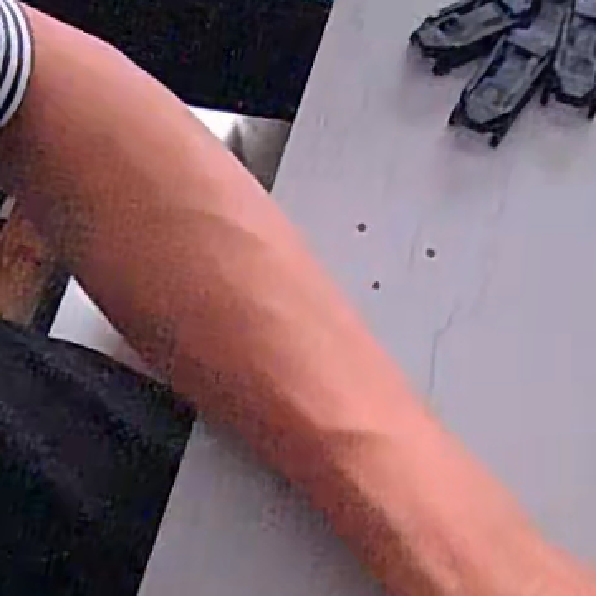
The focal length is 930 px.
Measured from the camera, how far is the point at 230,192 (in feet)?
0.942

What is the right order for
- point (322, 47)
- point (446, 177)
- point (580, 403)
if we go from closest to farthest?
1. point (580, 403)
2. point (446, 177)
3. point (322, 47)

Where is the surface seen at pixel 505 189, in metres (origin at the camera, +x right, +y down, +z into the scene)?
(0.078, -0.041, 0.344)

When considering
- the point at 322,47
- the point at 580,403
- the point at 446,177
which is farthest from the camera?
the point at 322,47

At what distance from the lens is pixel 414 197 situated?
0.344m

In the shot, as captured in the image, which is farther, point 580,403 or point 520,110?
point 520,110

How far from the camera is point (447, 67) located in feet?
1.185

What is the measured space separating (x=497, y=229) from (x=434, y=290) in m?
0.034

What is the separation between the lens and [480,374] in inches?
12.52

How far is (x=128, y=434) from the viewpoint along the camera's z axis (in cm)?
41.4

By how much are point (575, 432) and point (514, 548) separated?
0.074m

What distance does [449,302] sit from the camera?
330mm

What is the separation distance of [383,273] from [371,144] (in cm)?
5.5

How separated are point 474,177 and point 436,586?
0.160m

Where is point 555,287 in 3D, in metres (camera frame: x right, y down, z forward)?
(0.092, -0.004, 0.330)

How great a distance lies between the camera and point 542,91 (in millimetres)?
352

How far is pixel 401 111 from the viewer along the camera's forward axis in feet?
1.181

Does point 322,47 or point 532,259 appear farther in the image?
point 322,47

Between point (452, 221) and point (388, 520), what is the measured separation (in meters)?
0.131

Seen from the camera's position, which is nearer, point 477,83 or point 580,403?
point 580,403

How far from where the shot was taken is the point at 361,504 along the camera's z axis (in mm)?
250

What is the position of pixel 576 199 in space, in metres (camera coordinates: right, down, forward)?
(0.104, -0.037, 0.341)

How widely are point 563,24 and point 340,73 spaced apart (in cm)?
9.2
